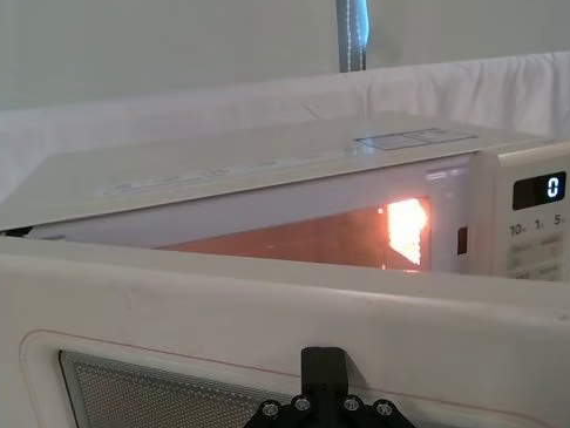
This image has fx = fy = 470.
Answer this for the image: pixel (518, 107) closer to the camera than pixel (235, 278)?
no
Need the closer of pixel (60, 376) and pixel (137, 222) to the camera.
pixel (60, 376)
Measure pixel (292, 280) to pixel (61, 36), straight line.
77.4cm
Does pixel (292, 280) appear deeper in the image than pixel (61, 36)?
no
Camera distance of pixel (76, 217)?
27.3cm
